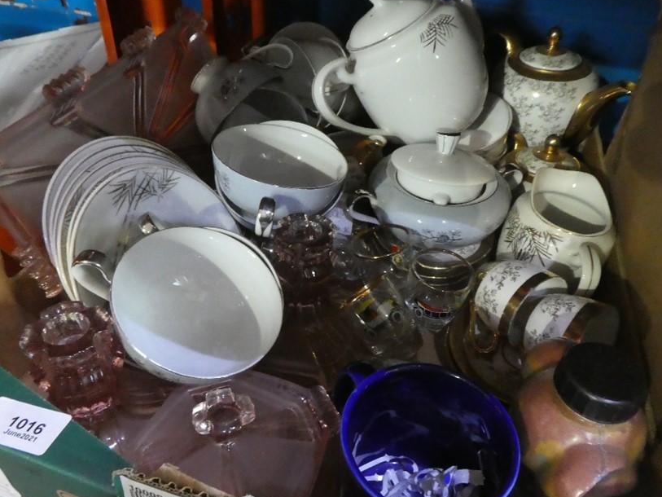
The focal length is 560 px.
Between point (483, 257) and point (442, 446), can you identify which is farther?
point (483, 257)

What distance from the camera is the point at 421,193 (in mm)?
659

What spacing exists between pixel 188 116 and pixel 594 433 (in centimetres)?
64

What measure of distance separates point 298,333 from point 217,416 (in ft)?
0.57

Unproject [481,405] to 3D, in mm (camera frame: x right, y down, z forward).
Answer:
(129, 134, 475)

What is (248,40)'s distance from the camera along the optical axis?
97 centimetres

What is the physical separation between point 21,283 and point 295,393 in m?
0.30

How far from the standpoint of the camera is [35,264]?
57cm

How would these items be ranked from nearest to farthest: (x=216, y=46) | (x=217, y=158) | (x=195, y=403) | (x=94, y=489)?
(x=94, y=489) < (x=195, y=403) < (x=217, y=158) < (x=216, y=46)

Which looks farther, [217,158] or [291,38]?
[291,38]

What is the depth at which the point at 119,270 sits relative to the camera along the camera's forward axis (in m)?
0.53

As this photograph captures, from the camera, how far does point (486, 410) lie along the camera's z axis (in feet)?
1.55

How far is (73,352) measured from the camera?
1.55 ft

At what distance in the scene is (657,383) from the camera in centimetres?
52

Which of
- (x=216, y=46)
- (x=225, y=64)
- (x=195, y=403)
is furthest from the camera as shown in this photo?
(x=216, y=46)

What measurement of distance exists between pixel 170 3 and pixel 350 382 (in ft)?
2.15

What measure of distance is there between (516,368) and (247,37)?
704 millimetres

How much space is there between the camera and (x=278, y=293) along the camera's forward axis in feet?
1.81

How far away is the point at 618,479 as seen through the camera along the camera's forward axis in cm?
45

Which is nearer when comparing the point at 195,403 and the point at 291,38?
the point at 195,403

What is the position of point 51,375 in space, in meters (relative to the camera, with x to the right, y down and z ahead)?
(-0.24, 0.11, 0.48)

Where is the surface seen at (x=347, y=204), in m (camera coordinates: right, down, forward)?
(0.02, -0.06, 0.70)

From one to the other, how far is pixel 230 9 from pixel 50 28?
11.6 inches
